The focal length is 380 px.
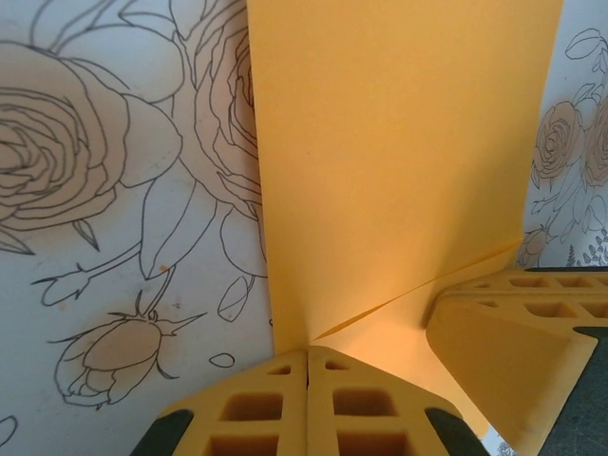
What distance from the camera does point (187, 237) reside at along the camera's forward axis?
0.069m

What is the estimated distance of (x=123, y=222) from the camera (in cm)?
6.3

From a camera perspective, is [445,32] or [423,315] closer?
[445,32]

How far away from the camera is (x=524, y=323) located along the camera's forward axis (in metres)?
0.090

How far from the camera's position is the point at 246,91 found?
6.7 centimetres

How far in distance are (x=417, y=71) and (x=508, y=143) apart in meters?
0.046

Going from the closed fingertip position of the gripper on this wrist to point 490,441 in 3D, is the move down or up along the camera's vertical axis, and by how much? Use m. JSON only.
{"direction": "down", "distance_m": 0.064}

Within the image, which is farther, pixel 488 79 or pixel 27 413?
pixel 488 79

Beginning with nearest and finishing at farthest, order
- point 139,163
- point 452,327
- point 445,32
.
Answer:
point 139,163 → point 445,32 → point 452,327

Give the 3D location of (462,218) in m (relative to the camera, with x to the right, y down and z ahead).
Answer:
(0.048, -0.003, 0.110)

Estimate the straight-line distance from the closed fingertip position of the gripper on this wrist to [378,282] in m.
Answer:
0.028

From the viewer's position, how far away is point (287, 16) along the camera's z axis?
6.5 cm

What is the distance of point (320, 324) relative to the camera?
3.63 inches

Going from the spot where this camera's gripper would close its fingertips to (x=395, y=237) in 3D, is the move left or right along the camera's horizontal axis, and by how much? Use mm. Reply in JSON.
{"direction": "right", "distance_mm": 23}

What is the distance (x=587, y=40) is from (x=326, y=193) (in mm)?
108

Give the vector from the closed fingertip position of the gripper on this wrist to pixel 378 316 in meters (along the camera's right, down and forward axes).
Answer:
(0.020, -0.011, 0.009)

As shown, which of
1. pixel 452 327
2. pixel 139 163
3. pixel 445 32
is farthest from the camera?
pixel 452 327

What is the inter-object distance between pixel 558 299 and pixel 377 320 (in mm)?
49

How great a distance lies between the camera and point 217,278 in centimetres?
7.5

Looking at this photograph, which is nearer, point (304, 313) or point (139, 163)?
point (139, 163)

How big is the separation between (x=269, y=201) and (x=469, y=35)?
6.4cm

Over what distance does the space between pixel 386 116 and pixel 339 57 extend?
0.69 inches

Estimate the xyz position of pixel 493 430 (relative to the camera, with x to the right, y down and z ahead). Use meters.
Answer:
(0.089, 0.093, 0.171)

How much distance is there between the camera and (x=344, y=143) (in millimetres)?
79

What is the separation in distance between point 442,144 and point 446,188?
0.50 inches

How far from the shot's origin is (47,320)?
61 millimetres

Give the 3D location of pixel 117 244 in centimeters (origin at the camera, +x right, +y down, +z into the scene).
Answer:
(-3.1, 0.3, 6.3)
